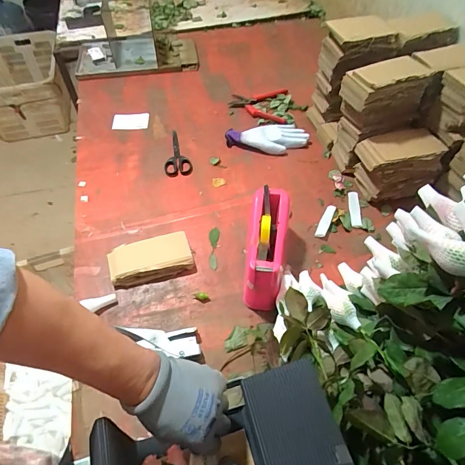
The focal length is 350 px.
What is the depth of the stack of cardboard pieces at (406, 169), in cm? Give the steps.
Opposite edges: (354, 149), (448, 149)
Actual span parallel to the image plane ≈ 20.1 cm
Span in pixels = 448 - 354 = 94 px
Depth = focal length × actual span / span in pixels = 350 × 20.1 / 94 = 74.8 cm
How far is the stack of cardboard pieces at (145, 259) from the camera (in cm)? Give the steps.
Opposite edges: (109, 271), (191, 250)
Actual span parallel to the image plane ≈ 16.3 cm
Span in pixels = √((191 - 109)² + (271 - 250)²) = 85 px
Depth = focal length × actual span / span in pixels = 350 × 16.3 / 85 = 67.1 cm
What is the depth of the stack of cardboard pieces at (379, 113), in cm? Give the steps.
Opposite edges: (332, 147), (433, 73)
Actual span parallel to the image plane ≈ 27.6 cm
Span in pixels = √((433 - 332)² + (147 - 73)²) = 125 px
Depth = focal length × actual span / span in pixels = 350 × 27.6 / 125 = 77.3 cm
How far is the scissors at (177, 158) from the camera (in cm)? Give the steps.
Opposite edges: (172, 131), (192, 171)
Actual span parallel to the image plane ≈ 11.3 cm
Span in pixels = √((192 - 172)² + (171 - 131)²) = 45 px
Depth = focal length × actual span / span in pixels = 350 × 11.3 / 45 = 87.9 cm
